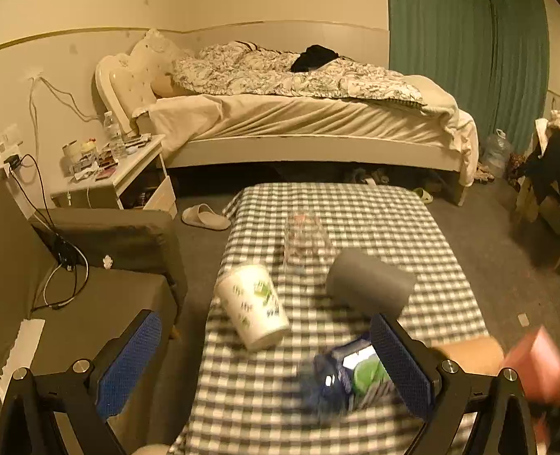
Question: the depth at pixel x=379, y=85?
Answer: 1075 mm.

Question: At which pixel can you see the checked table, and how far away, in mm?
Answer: x=357, y=214, 467 mm

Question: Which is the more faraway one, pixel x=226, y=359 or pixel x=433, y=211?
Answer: Pixel x=433, y=211.

